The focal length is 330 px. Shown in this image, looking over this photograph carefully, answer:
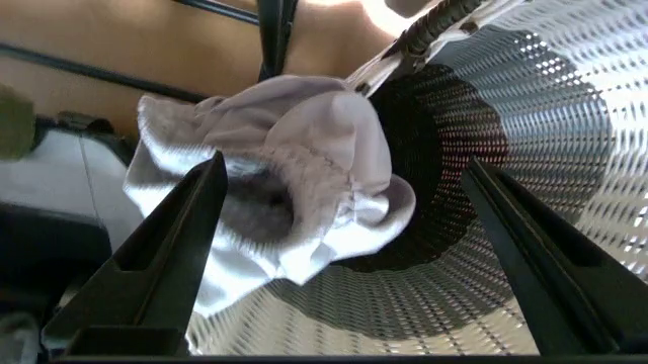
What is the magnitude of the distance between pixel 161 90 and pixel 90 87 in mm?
117

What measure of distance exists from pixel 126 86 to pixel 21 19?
18.3 centimetres

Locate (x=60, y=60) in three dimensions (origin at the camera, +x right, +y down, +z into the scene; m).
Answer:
(-0.443, -0.209, 0.543)

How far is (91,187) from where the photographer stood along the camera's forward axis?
1.233ft

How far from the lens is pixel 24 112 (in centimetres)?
33.9

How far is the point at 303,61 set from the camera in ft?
1.896

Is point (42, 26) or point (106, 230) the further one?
point (42, 26)

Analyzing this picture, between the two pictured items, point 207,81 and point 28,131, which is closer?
point 28,131

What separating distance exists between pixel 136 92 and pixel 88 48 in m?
0.100

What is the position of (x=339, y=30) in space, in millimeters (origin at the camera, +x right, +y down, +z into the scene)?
(31, -269, 572)

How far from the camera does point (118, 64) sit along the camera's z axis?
55.8 centimetres

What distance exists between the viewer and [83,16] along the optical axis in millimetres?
537

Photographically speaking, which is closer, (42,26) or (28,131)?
(28,131)

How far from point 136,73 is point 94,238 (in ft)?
1.030

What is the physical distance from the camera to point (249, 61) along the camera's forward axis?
58.6 cm

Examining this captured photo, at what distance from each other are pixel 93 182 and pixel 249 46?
349 mm

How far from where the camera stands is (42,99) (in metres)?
0.556

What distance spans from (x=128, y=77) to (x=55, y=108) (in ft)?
0.455

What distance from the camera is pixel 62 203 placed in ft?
1.245

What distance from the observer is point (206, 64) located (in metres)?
0.579

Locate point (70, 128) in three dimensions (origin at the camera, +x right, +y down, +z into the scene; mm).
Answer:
(-286, -62, 365)
